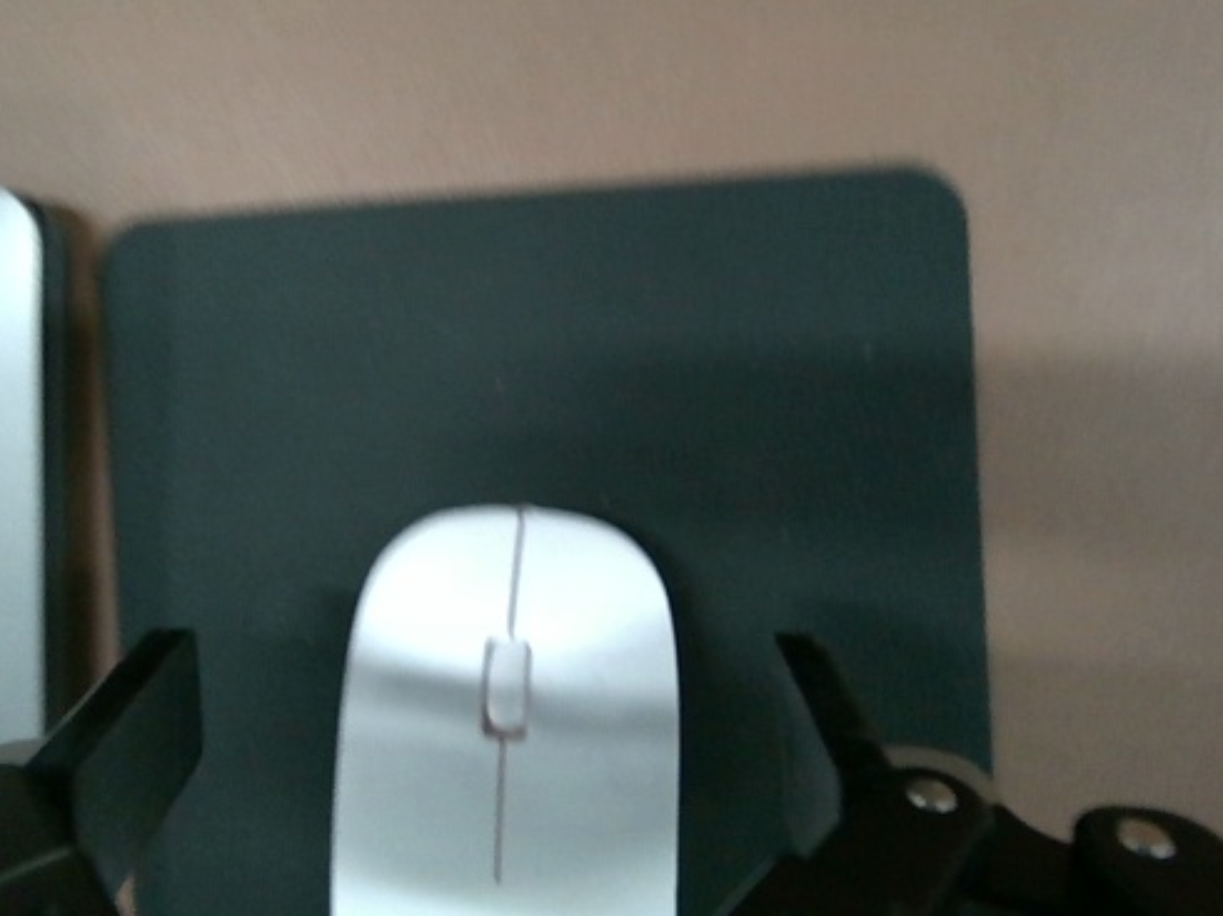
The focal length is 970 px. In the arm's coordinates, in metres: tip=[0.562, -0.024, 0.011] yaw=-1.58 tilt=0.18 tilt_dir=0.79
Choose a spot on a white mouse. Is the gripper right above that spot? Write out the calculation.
White mouse: at (515, 720)
Where the gripper would land: (483, 693)
Gap right in the image ≈ 0.006 m
Gap up in the image ≈ -0.002 m
Image right, in the arm's axes = (cos(yaw), sin(yaw)) = (cos(-1.58), sin(-1.58)) = (-0.009, -1.000)
Image up, in the arm's axes = (-sin(yaw), cos(yaw)) = (1.000, -0.009)
Move = gap right × image right + gap up × image up = 0.006 × (-0.009, -1.000) + (-0.002) × (1.000, -0.009) = (-0.002, -0.006) m
New position = tip + move = (0.562, -0.024) + (-0.002, -0.006) = (0.560, -0.030) m
Distance to move = √((-0.002)² + (-0.006)²) = 0.006 m
Lined up (within 0.02 m)? 0.006 < 0.02, so yes
